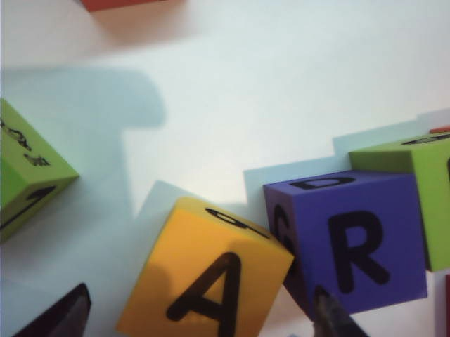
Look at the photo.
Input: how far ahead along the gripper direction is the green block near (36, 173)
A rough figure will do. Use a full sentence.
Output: Measured along the approach axis, the fingertips are short of the green block near (36, 173) by 4 centimetres.
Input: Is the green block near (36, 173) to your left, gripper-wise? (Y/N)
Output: Y
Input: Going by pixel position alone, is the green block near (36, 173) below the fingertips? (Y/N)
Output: N.
